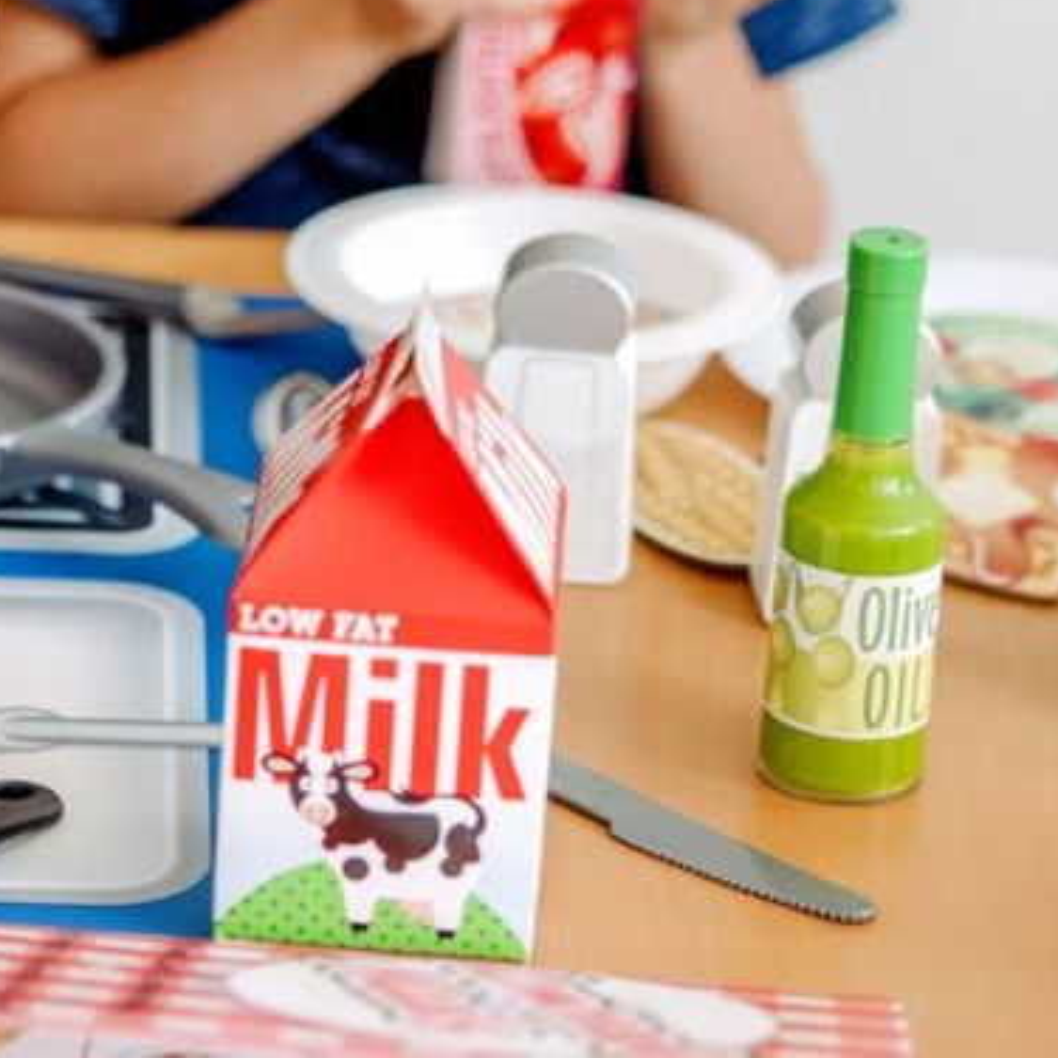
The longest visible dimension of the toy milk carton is 16.2 centimetres.
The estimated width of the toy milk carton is 8.3 centimetres.
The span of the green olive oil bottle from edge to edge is 4.5 centimetres.
